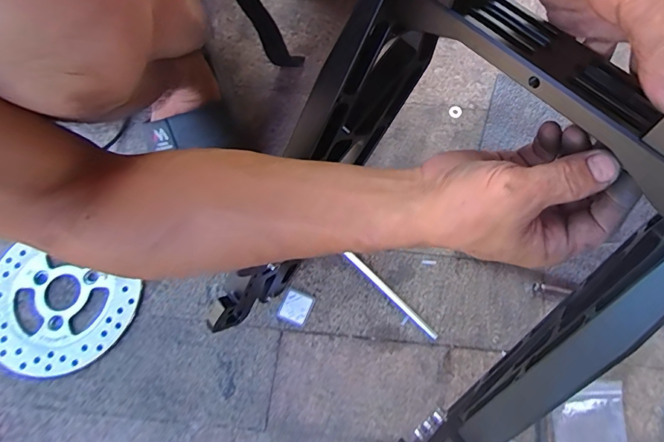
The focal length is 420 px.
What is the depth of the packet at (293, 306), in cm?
49.6
